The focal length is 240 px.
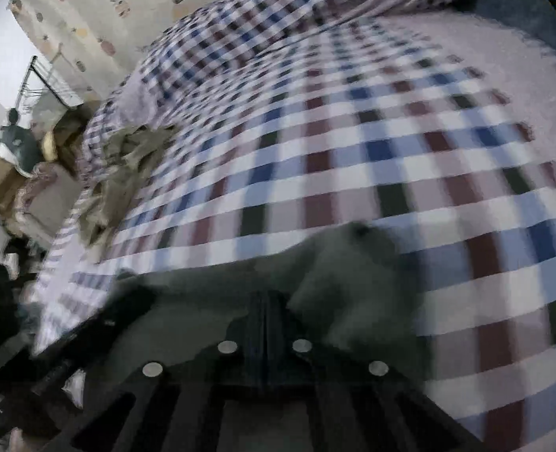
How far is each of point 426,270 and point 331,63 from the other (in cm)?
32.4

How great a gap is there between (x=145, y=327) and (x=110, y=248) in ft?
0.743

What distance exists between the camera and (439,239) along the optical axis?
0.373ft

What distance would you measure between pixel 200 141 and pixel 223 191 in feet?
0.520

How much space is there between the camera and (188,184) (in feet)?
0.875

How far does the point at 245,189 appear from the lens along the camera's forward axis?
0.202m

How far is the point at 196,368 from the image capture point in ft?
0.215

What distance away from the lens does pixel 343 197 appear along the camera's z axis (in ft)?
0.512

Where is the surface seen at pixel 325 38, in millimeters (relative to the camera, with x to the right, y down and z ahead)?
(107, -406, 402)

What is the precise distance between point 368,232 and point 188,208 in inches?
6.96

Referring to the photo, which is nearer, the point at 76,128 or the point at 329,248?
the point at 329,248

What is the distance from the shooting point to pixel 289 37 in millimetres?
469

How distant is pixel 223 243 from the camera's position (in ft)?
0.585

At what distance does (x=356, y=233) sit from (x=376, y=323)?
48 millimetres

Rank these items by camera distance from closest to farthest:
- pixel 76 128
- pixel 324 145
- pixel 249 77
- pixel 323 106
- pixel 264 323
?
pixel 264 323 < pixel 324 145 < pixel 323 106 < pixel 249 77 < pixel 76 128

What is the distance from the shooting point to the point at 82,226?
0.329 meters

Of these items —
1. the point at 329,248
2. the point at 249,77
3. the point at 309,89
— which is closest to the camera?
the point at 329,248

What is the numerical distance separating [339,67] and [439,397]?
364 mm

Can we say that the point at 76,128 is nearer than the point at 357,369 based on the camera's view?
No

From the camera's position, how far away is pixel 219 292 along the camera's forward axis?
0.137 m

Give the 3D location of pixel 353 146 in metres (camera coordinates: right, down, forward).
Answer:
(0.060, -0.063, 0.177)

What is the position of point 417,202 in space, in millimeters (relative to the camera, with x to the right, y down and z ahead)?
(86, -15, 131)
